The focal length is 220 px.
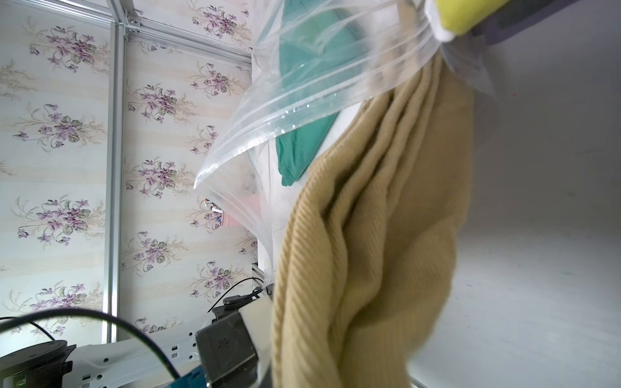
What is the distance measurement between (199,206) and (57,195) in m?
0.34

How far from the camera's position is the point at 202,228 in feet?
2.41

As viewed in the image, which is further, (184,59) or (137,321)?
(184,59)

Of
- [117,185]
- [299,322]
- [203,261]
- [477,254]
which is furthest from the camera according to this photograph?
[203,261]

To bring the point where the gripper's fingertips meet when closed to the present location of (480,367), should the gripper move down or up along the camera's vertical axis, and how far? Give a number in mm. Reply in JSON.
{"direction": "down", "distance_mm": 67}

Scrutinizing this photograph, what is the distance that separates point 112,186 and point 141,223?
12.3cm

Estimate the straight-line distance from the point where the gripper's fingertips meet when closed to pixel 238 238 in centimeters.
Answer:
74.8

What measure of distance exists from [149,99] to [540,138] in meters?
0.90

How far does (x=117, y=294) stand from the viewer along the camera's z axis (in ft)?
1.95

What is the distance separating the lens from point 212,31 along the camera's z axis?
730mm

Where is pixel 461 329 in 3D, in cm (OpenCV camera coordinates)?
(11.5, 9.8, 16.8)

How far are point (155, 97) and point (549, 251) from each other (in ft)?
3.03

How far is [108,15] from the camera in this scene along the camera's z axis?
24.98 inches

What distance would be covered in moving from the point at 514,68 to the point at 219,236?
796mm

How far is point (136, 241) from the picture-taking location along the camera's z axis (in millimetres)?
647

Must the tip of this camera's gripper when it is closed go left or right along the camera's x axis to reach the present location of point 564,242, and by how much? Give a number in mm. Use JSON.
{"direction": "right", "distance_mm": 140}

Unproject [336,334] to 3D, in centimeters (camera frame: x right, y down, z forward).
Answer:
(0.8, 4.4, 7.3)

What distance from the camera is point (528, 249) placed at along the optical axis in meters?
0.13

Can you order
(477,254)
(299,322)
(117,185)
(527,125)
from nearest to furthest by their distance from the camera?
(299,322), (527,125), (477,254), (117,185)

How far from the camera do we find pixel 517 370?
0.14 m

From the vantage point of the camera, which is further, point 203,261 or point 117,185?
point 203,261

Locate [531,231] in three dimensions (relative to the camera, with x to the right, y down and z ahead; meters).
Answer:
(0.134, 0.022, 0.133)

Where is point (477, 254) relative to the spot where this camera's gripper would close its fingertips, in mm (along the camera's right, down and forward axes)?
(119, -9, 63)

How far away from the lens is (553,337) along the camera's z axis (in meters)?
0.12

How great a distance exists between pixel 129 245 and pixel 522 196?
0.85 metres

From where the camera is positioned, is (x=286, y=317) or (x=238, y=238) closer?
(x=286, y=317)

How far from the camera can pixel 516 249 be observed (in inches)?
5.48
